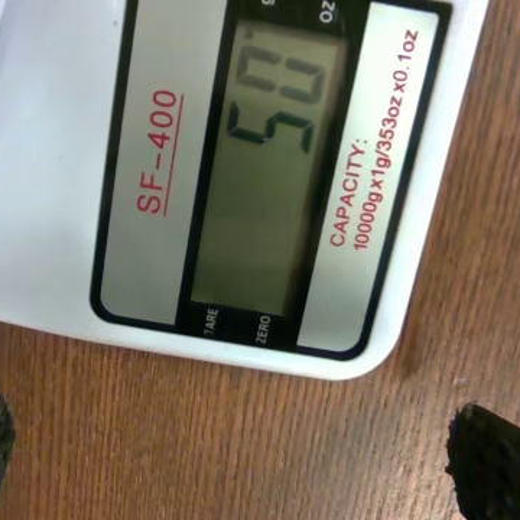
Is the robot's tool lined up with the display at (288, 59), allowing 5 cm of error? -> No.
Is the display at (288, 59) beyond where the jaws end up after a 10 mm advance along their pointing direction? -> Yes.
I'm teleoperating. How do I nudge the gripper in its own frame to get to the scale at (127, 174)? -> Left 0.02 m / up 0.05 m / forward 0.01 m.
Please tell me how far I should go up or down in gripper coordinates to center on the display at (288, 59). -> Up 0.07 m.
